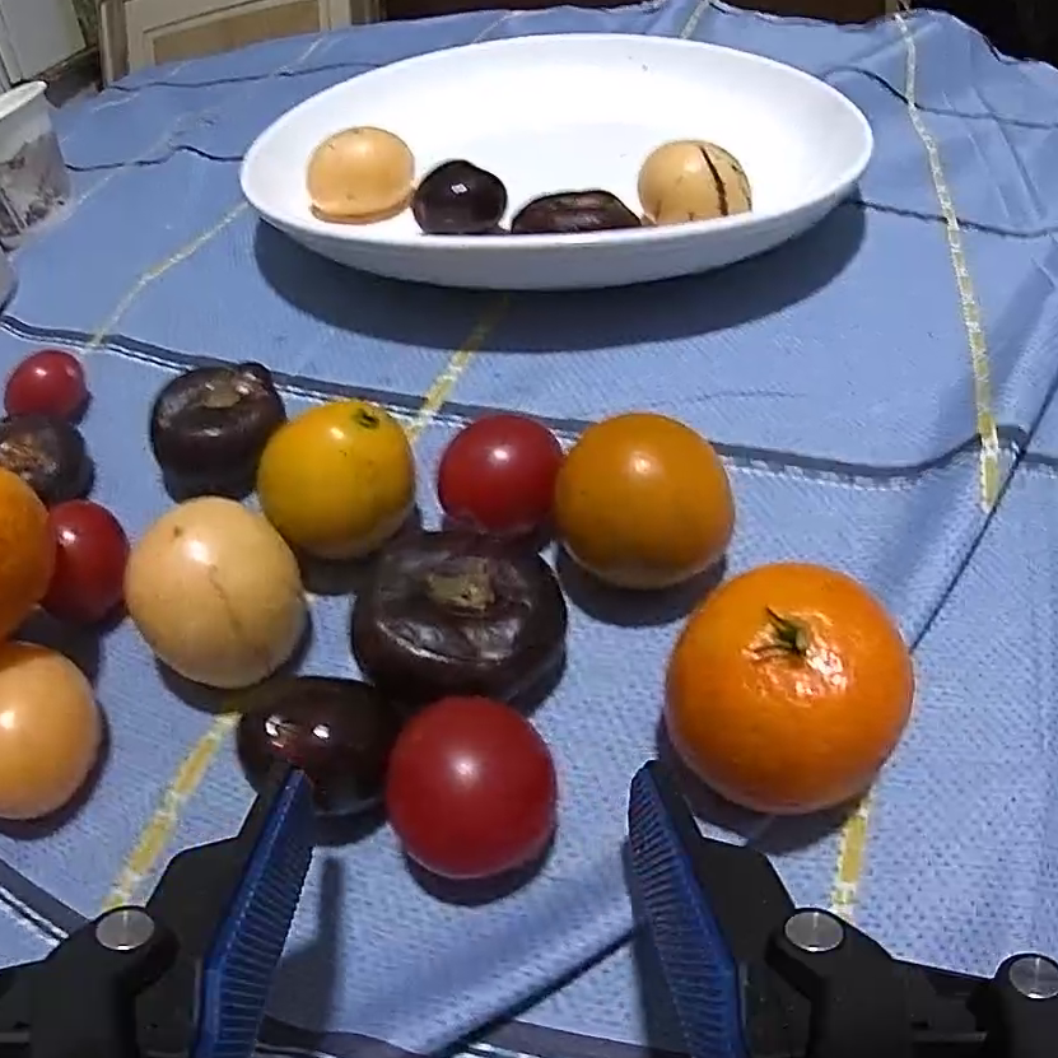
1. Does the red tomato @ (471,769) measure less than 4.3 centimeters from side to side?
yes
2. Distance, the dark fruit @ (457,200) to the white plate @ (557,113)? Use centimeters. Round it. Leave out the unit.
15
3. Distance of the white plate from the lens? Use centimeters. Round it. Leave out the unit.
34
